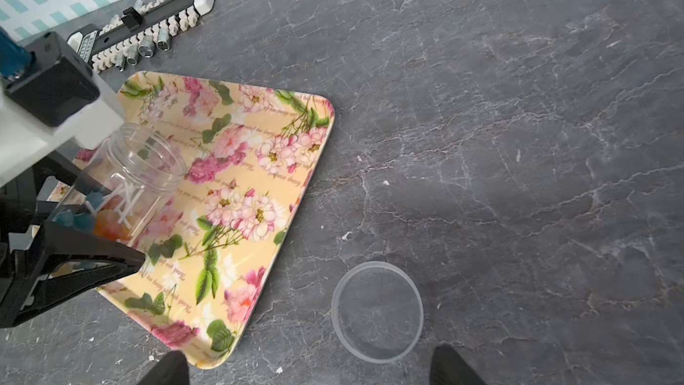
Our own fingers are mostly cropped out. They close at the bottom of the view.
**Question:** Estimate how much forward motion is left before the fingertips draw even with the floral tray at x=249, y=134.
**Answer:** 238 mm.

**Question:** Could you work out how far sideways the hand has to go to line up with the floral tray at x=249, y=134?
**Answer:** Left: 56 mm.

